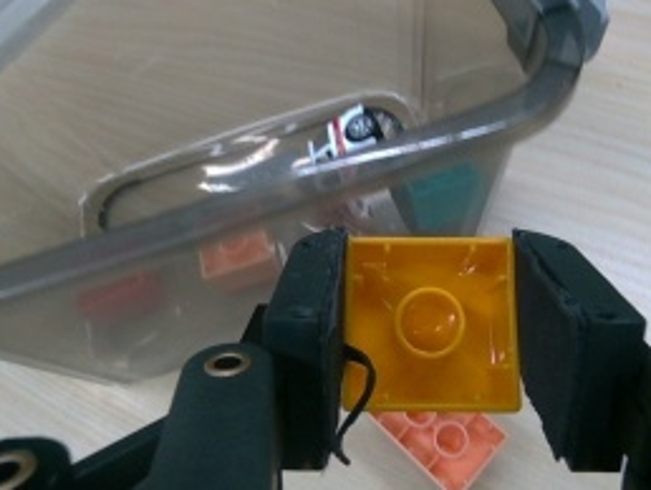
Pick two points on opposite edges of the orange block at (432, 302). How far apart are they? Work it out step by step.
Real size ≈ 3.1 cm
Edge pixels: (432, 238), (432, 410)
Size in the image = 410 − 238 = 172 px
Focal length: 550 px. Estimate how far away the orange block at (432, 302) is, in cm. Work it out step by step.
Depth = focal length × real size / size in the image = 550 × 3.1 / 172 = 9.9 cm
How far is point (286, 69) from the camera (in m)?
0.34
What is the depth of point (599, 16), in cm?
17.6
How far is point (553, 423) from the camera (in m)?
0.08
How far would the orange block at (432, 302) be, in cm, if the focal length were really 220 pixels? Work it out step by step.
Depth = focal length × real size / size in the image = 220 × 3.1 / 172 = 4.0 cm
